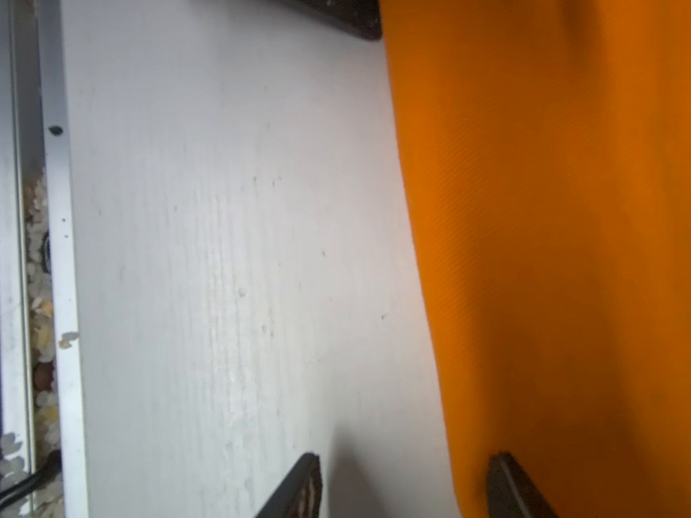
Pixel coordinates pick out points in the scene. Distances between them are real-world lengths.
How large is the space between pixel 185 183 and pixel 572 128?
0.418 feet

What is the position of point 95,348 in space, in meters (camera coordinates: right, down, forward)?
(-0.075, 0.026, 0.120)

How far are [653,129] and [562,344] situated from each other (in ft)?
0.234

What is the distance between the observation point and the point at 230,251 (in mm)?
122

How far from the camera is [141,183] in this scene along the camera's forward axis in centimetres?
12.8

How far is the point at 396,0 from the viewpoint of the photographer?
0.110 m

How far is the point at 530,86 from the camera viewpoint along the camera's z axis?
0.104 metres

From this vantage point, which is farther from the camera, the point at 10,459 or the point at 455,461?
the point at 10,459

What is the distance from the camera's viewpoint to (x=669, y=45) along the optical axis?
0.100 meters

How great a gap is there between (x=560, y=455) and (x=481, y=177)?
3.14 inches

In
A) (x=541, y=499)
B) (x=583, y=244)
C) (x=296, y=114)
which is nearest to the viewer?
(x=541, y=499)

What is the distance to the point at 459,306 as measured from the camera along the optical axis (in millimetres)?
98

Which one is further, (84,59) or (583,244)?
(84,59)

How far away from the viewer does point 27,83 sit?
0.145m

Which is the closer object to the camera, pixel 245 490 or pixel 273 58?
pixel 245 490

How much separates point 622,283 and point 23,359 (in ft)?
0.650

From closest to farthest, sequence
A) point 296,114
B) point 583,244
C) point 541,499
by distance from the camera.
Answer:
point 541,499, point 583,244, point 296,114

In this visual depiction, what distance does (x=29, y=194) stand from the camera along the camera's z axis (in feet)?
0.468

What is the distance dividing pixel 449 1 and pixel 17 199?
15.9 cm

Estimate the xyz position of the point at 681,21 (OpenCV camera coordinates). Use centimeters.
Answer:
(10.9, -7.2, 10.0)

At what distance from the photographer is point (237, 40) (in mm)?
133

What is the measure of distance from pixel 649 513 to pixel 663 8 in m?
0.147

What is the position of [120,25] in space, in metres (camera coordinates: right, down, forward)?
(-0.076, -0.075, 0.137)
